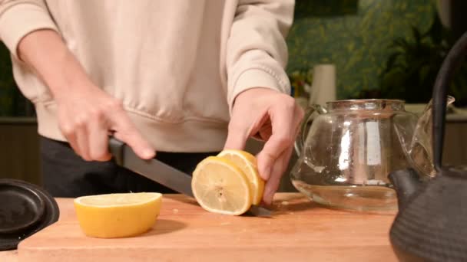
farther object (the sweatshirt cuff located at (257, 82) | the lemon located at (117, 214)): sweatshirt cuff
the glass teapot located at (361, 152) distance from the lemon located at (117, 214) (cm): 28.8
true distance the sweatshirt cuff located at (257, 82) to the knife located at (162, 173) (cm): 15.7
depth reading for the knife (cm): 91.1
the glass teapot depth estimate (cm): 88.5
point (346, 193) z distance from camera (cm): 88.1
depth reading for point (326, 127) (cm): 92.7
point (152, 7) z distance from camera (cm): 101.2
